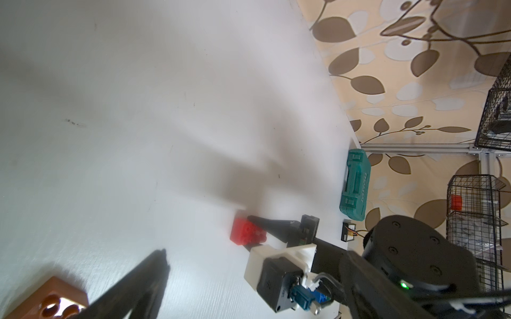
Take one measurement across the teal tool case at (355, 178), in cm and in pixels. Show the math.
Actual span ≈ 24.8 cm
Edges: (351, 218), (359, 149)
Apparent span = √((359 − 351)² + (218 − 149)²) = 69 px
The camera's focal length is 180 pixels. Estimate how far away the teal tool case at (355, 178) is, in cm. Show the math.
Distance from the camera = focal length × actual span / apparent span = 180 × 24.8 / 69 = 64.7 cm
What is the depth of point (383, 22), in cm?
39.5
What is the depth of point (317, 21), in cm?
42.6
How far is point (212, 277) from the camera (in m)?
0.248
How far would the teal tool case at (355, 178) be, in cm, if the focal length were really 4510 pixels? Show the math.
Distance from the camera = focal length × actual span / apparent span = 4510 × 24.8 / 69 = 1621.0 cm
